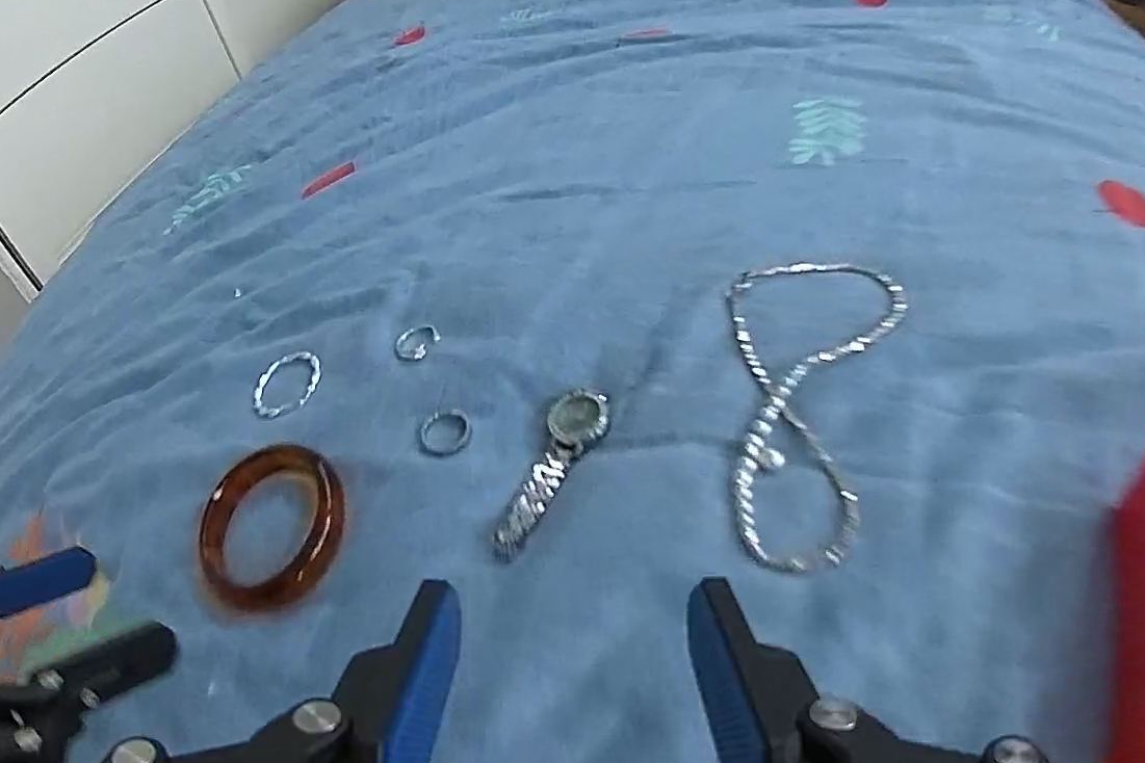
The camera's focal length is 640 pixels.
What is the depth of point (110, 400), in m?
0.34
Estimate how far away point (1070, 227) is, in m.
0.26
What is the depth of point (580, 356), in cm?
26.5
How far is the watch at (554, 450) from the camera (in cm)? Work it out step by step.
Physical span ~ 6.8 cm
Opposite edges: (494, 531), (599, 392)
Apparent span = sqrt((599 - 494)**2 + (531 - 392)**2) = 174 px
Distance from the camera = focal length * physical span / apparent span = 640 * 6.8 / 174 = 25.0 cm
